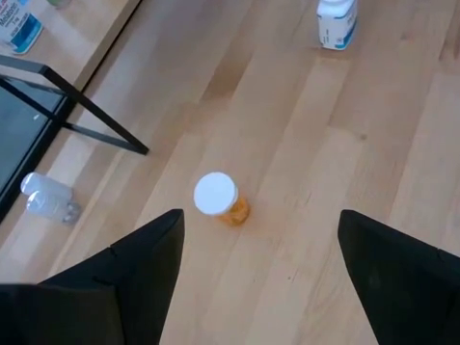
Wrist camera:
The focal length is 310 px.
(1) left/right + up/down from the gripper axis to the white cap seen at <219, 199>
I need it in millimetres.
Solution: left by 24 mm, down by 74 mm
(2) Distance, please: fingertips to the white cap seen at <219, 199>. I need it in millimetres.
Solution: 205 mm
